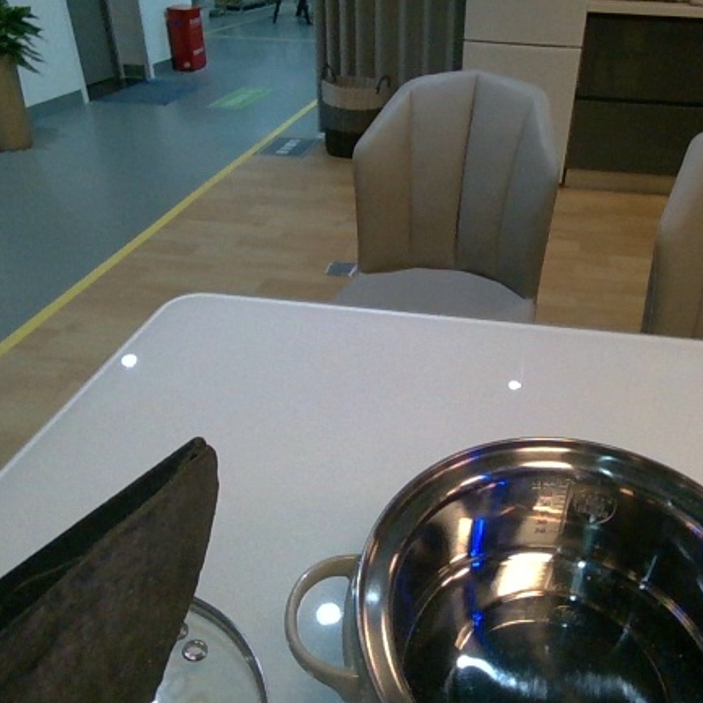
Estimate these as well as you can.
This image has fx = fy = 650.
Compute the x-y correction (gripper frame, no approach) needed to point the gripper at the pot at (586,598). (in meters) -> Move the gripper 0.102 m right and 0.302 m down.
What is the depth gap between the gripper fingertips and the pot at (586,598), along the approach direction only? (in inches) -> That'd be 8.2 in.
